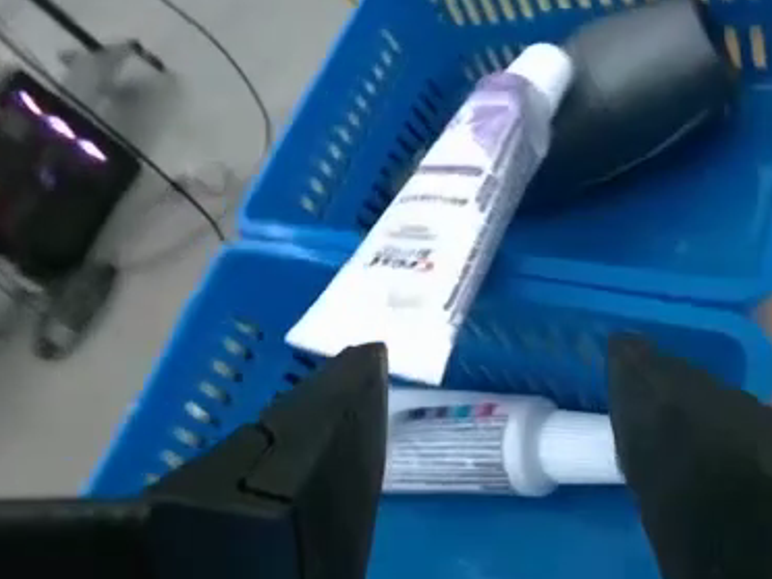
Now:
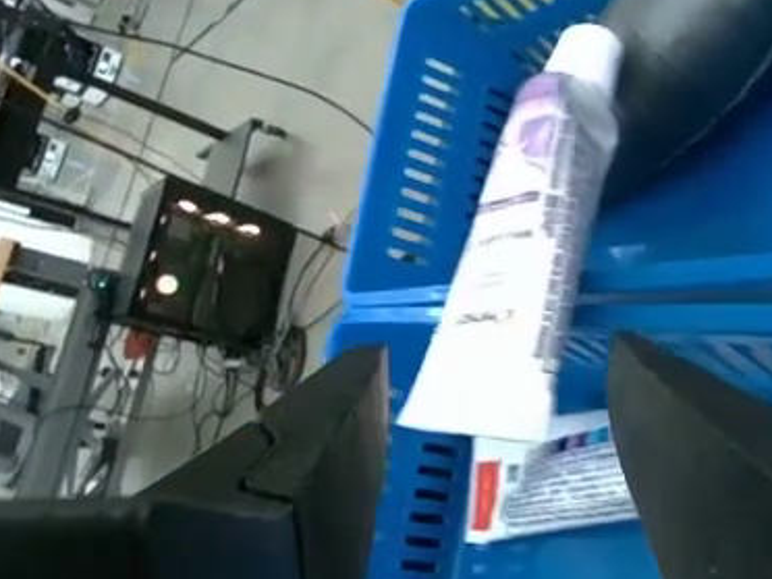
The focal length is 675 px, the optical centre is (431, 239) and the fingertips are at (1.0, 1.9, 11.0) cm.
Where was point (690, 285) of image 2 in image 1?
[593, 280]
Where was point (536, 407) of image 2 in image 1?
[435, 353]
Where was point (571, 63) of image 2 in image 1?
[530, 73]
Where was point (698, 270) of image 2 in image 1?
[603, 270]
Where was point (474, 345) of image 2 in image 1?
[383, 287]
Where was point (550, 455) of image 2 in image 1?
[407, 421]
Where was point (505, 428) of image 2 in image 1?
[401, 368]
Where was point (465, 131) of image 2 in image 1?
[395, 109]
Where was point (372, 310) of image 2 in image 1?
[267, 243]
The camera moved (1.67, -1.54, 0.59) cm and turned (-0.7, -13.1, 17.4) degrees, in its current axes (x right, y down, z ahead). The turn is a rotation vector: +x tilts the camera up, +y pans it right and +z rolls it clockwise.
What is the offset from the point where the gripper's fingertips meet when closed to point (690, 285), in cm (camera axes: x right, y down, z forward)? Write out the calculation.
In image 1: (593, 280)
Lens distortion: small
Without the rotation = (593, 280) rotated by (0.7, 13.1, -17.4) degrees = (771, 196)
Shift in y = 196 - 285 = -89 px
Pixels from centre = 196 - 239 = -43 px
Depth = (focal length * move down - pixels from centre * move ahead) / shift = (675 * (-1.54) - (-43) * 0.59) / (-89) = (-1039.5 - (-25.37)) / (-89) = -1014.13 / (-89) = 11.4 cm
Right of the camera = (x - centre x) * depth / focal length = (690 - 431) * 11.4 / 675 = 4.4 cm
Down from the camera = (y - centre y) * depth / focal length = (285 - 239) * 11.4 / 675 = 0.8 cm
Offset = (right, down, depth) - fingertips = (4.4, 0.8, 11.4) - (1.0, 1.9, 11.0) = (3.4, -1.1, 0.4) cm
Between the fingers? maybe
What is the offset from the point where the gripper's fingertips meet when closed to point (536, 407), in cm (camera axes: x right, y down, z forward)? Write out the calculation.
In image 1: (435, 353)
Lens distortion: small
Without the rotation = (435, 353) rotated by (0.7, 13.1, -17.4) degrees = (624, 318)
Shift in y = 318 - 407 = -89 px
Pixels from centre = 318 - 239 = 79 px
Depth = (focal length * move down - pixels from centre * move ahead) / shift = (675 * (-1.54) - 79 * 0.59) / (-89) = (-1039.5 - 46.61) / (-89) = -1086.11 / (-89) = 12.2 cm
Right of the camera = (x - centre x) * depth / focal length = (536 - 431) * 12.2 / 675 = 1.9 cm
Down from the camera = (y - centre y) * depth / focal length = (407 - 239) * 12.2 / 675 = 3.0 cm
Offset = (right, down, depth) - fingertips = (1.9, 3.0, 12.2) - (1.0, 1.9, 11.0) = (0.9, 1.1, 1.2) cm
Between the fingers? maybe
